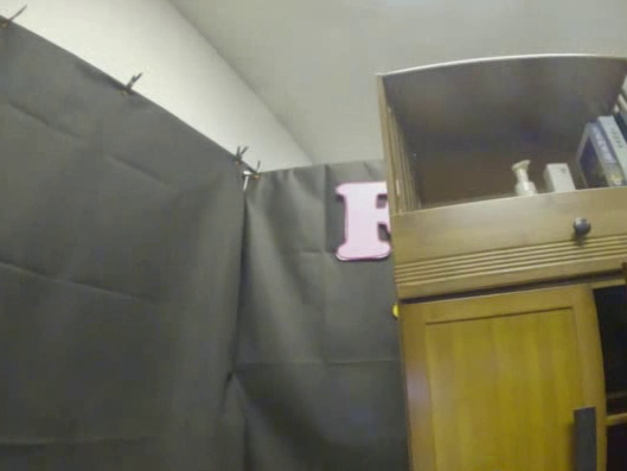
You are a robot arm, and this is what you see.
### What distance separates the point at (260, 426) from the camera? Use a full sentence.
The camera is separated from the point at (260, 426) by 31.6 inches.

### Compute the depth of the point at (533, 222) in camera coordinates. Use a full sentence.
The point at (533, 222) is at a depth of 14.3 inches.

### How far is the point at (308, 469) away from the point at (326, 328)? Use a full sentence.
The Euclidean distance from the point at (308, 469) to the point at (326, 328) measures 15.7 inches.

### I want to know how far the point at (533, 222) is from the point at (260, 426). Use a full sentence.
distance from the point at (533, 222) to the point at (260, 426) is roughly 31.2 inches

